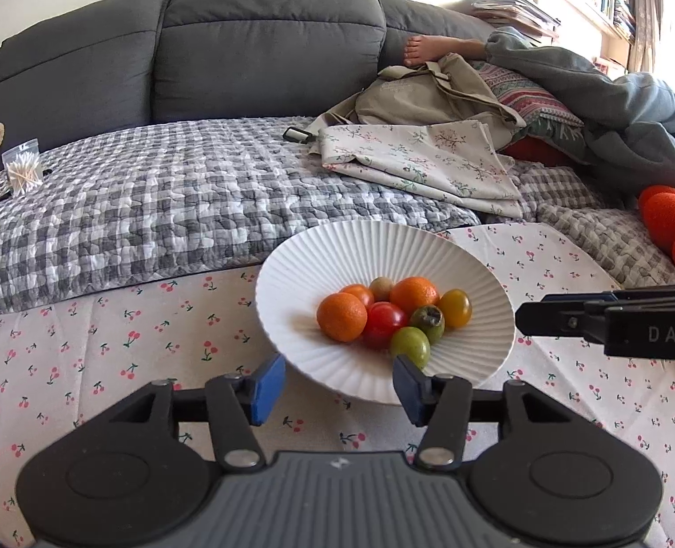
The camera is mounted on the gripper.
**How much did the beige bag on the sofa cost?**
The photo can't show what the bag cost, so I can't tell.

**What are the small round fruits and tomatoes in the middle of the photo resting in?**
They are resting in a white dish with a ribbed rim.

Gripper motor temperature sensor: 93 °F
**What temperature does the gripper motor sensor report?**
The gripper motor sensor reports 93 °F.

**Find how much deeper pixel (311, 419) is than pixel (532, 313) in this image. Tell me briefly.**
by 5.7 centimetres

**How far away does the ribbed white bowl at (298, 269) sit from the point where this was shot? Tell me briefly.**
Estimated at 29.6 centimetres.

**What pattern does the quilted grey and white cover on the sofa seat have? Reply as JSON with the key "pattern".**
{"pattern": "checked"}

